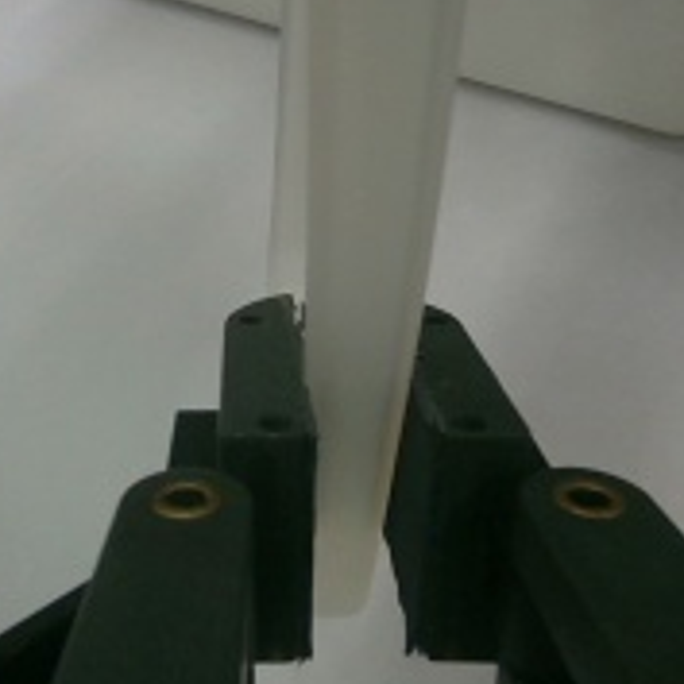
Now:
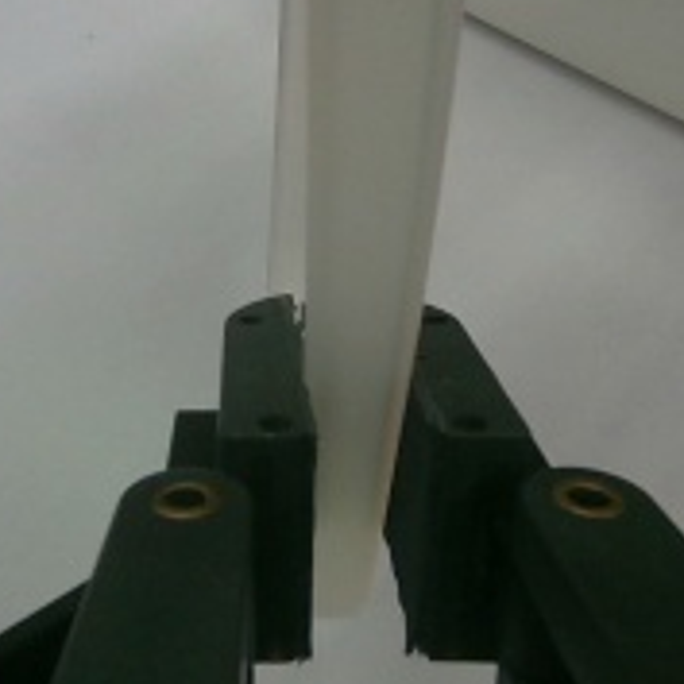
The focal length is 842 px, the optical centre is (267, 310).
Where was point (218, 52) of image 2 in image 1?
[19, 105]
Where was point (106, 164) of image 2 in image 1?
out of view
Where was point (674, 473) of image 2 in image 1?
[528, 404]
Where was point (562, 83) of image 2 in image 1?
hidden
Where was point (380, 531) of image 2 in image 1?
on the gripper
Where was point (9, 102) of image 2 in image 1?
out of view
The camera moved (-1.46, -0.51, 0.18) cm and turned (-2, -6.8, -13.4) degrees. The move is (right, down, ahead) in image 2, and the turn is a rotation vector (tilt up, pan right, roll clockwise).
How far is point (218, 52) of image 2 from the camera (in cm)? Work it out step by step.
Match in image 1: (19, 105)
Lens distortion: small
Without the rotation = (19, 105) rotated by (2, 6.8, 13.4) degrees = (178, 39)
Disparity in x = 178 - 218 = -40 px
Pixels from centre = 178 - 267 = -89 px
Depth = (focal length · move right - pixels from centre · move ahead) / disparity = (842 · (-1.46) - (-89) · 0.18) / (-40) = (-1229.32 - (-16.02)) / (-40) = -1213.3 / (-40) = 30.3 cm
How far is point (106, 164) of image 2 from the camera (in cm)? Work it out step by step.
Match in image 1: out of view, so can't triangulate
Estimated depth ≈ 25.8 cm
